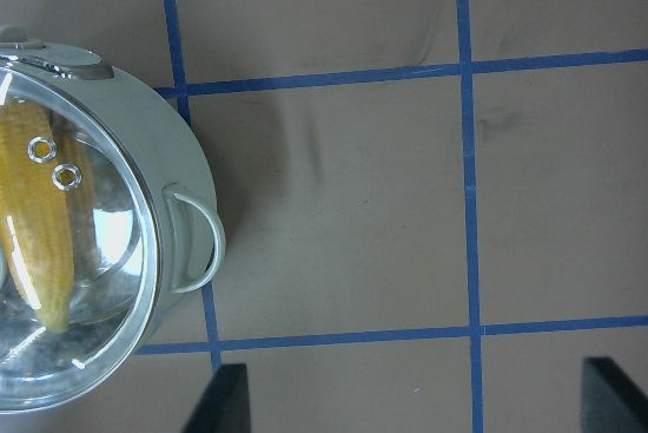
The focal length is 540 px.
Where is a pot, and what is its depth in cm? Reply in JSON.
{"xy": [106, 231], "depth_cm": 39.9}
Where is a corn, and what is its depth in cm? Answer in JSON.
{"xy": [28, 205], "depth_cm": 39.5}
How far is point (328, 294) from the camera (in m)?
0.501
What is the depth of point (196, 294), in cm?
50.4
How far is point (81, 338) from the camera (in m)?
0.406
